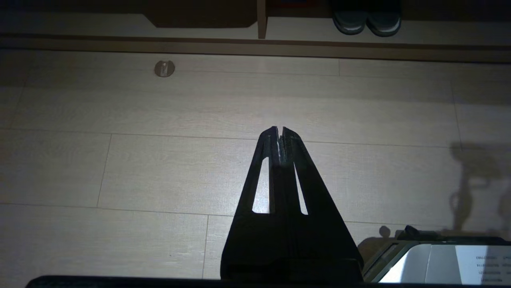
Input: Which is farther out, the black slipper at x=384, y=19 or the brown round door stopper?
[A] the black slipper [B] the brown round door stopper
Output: B
